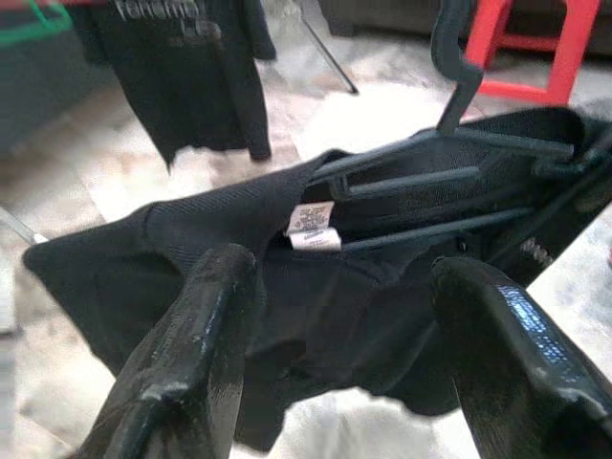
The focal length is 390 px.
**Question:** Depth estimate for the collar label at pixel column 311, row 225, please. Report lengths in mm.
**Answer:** 189 millimetres

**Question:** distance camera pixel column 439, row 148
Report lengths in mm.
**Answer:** 181 millimetres

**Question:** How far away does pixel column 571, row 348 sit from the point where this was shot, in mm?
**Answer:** 62 millimetres

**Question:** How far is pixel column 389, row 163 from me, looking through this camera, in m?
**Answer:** 0.183 metres

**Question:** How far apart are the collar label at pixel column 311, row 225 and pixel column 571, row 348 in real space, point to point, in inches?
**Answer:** 5.3 inches

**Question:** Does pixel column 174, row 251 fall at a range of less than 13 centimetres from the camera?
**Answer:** nope

